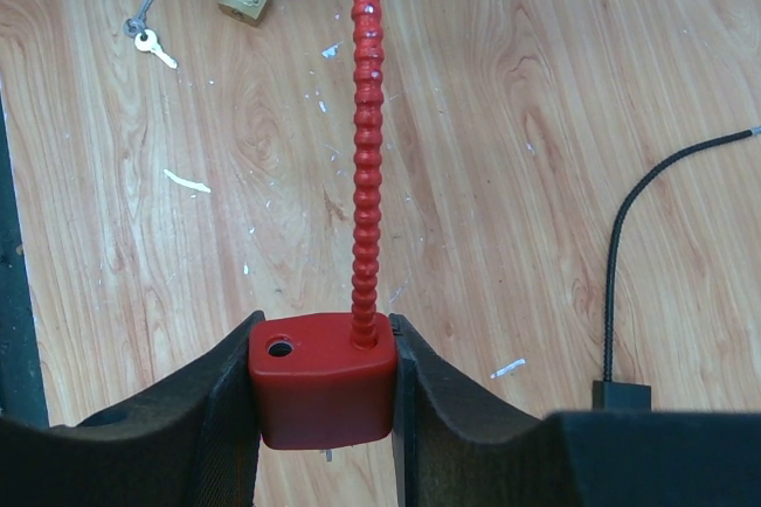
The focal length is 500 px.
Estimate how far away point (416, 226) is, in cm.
34.7
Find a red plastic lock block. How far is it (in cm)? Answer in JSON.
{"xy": [323, 381], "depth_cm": 10.9}
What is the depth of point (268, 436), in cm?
11.8
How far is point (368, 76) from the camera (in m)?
0.10
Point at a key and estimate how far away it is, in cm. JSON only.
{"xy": [146, 42], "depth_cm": 34.8}
